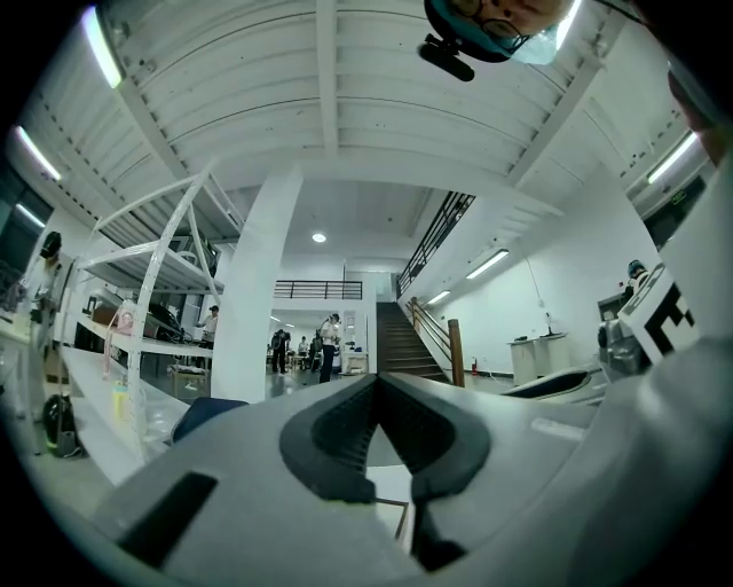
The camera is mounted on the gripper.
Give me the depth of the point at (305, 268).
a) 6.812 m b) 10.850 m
a)
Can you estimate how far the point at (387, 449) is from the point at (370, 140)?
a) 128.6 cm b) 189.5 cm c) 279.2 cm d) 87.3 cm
c)
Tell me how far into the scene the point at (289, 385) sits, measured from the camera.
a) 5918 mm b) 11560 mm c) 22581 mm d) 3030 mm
d)
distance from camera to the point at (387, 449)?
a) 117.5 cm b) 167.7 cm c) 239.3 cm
a)
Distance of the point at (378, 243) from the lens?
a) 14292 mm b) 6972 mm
b)
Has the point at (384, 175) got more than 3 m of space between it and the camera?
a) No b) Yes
a)
